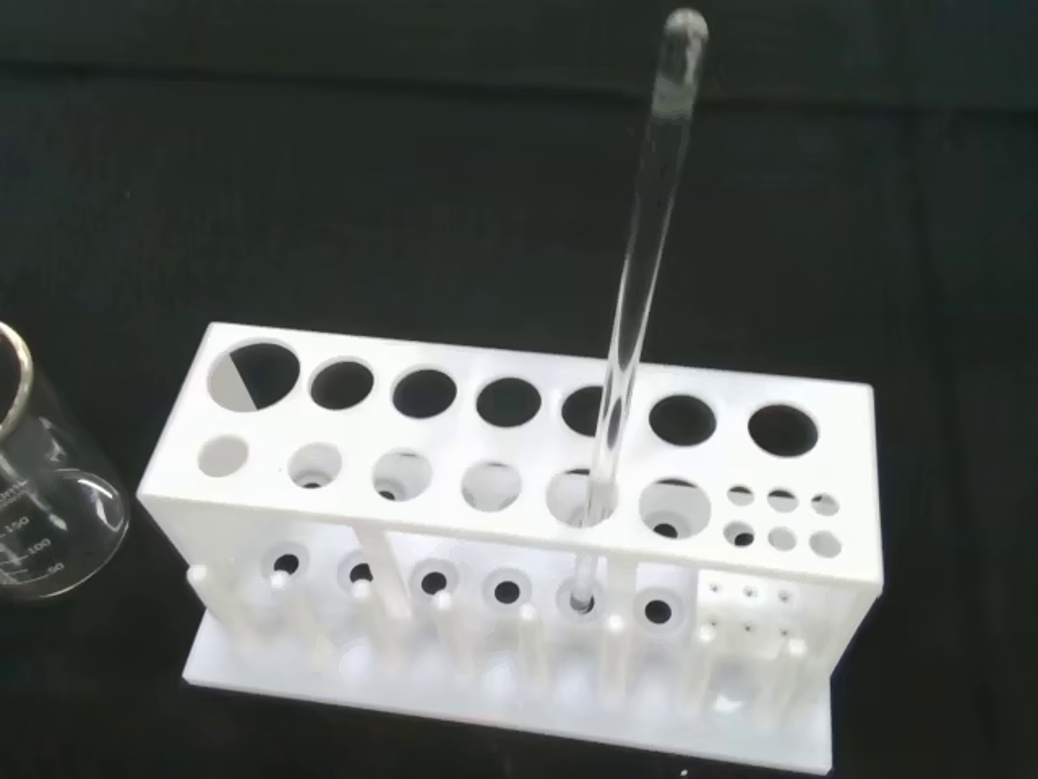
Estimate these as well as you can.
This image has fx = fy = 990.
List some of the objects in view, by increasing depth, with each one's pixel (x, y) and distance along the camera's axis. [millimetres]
1. glass stirring rod: [664, 148]; 197 mm
2. white test tube rack: [372, 523]; 303 mm
3. glass beaker: [64, 508]; 365 mm

